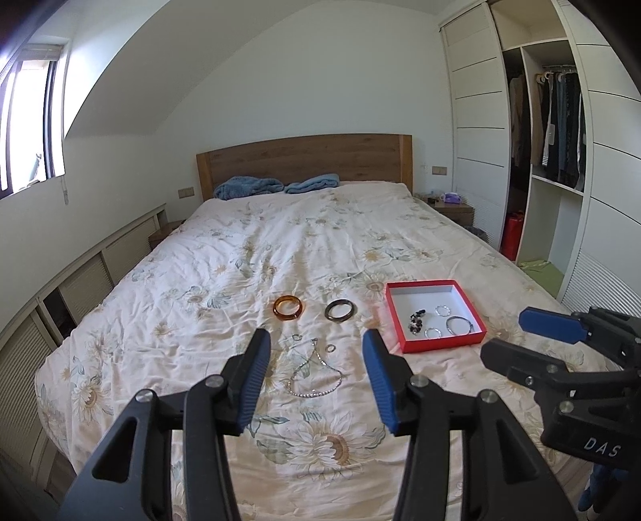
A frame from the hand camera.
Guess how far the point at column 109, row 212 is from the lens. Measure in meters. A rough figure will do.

1.23 meters.

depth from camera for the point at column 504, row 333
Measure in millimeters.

450 millimeters.

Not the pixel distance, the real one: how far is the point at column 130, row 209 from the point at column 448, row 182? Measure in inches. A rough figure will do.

112 inches.

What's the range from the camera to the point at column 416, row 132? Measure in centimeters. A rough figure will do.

182 centimeters.

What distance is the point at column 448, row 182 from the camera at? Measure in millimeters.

2059 millimeters.

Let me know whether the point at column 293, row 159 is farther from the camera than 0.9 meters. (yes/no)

Yes.

